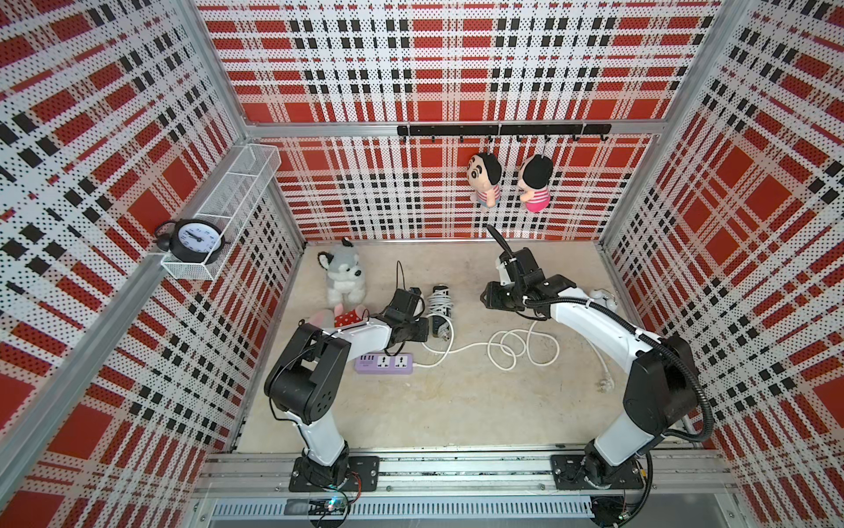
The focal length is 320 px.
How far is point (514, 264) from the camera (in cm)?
67.9
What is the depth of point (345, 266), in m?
0.921
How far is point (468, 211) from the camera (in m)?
1.197
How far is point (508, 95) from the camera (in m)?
0.866
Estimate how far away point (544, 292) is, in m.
0.615
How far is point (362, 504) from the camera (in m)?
0.713
